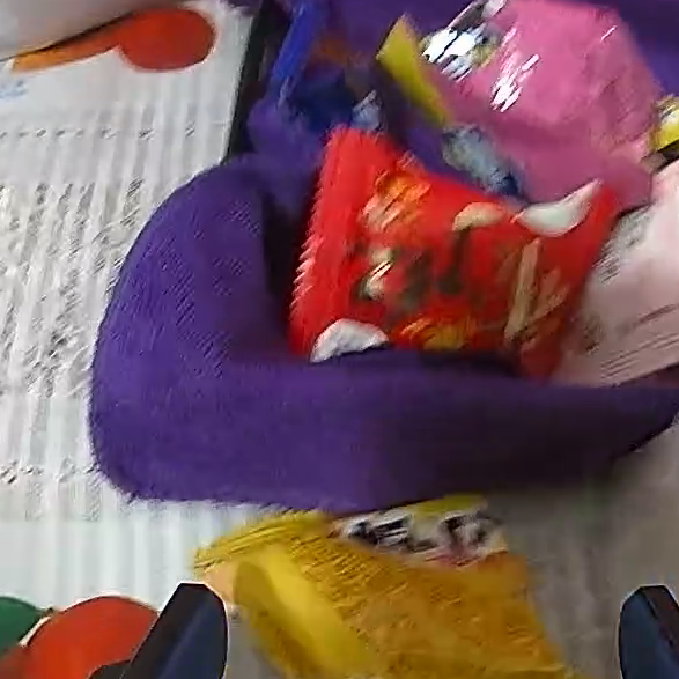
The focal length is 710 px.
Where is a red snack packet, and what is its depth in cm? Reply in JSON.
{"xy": [412, 259], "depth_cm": 15.6}
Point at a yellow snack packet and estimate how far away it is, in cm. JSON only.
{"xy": [399, 620], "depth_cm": 11.7}
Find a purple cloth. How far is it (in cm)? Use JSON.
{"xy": [200, 406], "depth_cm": 13.7}
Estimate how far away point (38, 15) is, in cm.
20.8
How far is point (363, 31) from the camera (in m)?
0.24
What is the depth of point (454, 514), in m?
0.15
